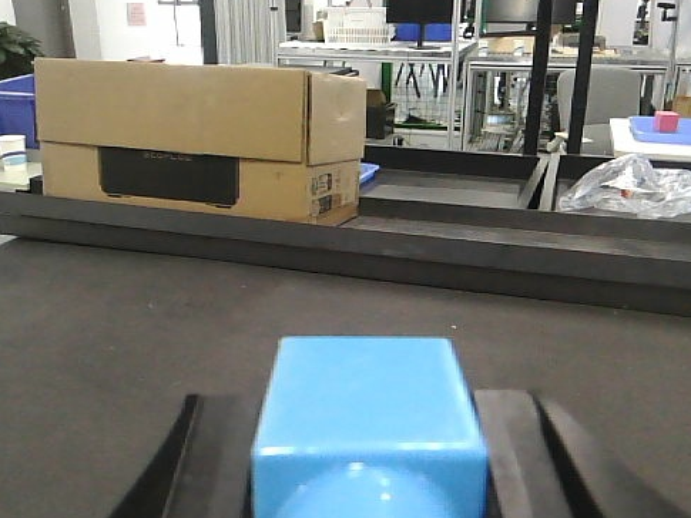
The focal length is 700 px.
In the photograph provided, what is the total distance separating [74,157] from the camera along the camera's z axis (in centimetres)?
111.1

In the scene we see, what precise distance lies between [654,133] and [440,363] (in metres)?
2.129

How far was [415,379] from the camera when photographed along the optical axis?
105 millimetres

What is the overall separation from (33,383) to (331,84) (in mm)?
563

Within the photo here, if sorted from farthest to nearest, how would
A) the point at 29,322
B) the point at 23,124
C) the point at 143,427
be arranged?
the point at 23,124, the point at 29,322, the point at 143,427

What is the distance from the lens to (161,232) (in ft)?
3.548

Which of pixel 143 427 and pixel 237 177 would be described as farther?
pixel 237 177

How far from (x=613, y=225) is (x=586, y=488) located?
111.5 cm

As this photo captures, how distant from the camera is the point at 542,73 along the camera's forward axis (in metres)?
1.746

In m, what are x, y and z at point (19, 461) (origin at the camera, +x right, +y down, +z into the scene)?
(-0.288, 0.180, 0.638)

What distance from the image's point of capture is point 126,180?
1.094 metres

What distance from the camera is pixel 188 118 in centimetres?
102.9

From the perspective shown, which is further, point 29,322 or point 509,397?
point 29,322

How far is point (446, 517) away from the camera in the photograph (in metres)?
0.084

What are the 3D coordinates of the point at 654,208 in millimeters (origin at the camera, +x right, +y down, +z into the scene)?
(631, -103, 1440)

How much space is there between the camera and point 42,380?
765 millimetres

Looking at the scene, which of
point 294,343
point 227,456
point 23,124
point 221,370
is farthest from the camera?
point 23,124

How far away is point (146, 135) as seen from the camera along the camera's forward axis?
106.0 centimetres

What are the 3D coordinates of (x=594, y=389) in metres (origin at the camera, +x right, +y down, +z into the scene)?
(0.256, 0.134, 0.726)

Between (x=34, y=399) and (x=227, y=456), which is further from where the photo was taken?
(x=34, y=399)

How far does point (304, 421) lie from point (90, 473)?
0.593m

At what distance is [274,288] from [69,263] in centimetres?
32.9
